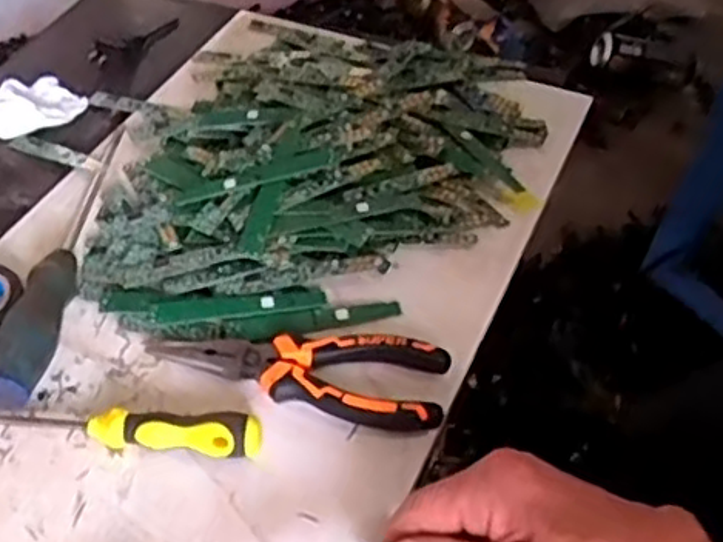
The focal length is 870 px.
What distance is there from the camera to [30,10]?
124.5cm

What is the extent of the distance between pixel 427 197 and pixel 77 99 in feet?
0.91

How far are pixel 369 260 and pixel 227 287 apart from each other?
83mm

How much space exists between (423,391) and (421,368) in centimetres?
1.3

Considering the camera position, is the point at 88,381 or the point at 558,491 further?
the point at 88,381

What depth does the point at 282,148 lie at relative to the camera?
53.5 centimetres

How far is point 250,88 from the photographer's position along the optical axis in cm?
60.5

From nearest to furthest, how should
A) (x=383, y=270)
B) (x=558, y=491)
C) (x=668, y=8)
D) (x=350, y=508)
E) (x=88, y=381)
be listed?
1. (x=558, y=491)
2. (x=350, y=508)
3. (x=88, y=381)
4. (x=383, y=270)
5. (x=668, y=8)

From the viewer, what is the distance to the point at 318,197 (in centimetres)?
51.7

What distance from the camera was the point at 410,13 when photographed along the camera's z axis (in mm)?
1300

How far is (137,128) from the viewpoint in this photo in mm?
586

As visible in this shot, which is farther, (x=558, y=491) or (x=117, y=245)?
(x=117, y=245)

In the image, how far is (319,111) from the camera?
55.9 centimetres

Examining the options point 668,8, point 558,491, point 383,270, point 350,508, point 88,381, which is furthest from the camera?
point 668,8

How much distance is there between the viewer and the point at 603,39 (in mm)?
1179

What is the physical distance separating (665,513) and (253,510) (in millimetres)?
182

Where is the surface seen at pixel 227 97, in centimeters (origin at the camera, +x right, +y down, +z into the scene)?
(-9.5, -12.3, 61.4)

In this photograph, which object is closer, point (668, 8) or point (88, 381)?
point (88, 381)

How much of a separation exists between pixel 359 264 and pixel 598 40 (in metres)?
0.81

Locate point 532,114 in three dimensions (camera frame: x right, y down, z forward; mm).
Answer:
(117, -108, 605)

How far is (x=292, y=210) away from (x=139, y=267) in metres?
0.10

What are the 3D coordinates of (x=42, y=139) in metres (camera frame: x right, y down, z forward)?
(-0.226, -0.093, 0.606)

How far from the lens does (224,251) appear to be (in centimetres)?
49.6
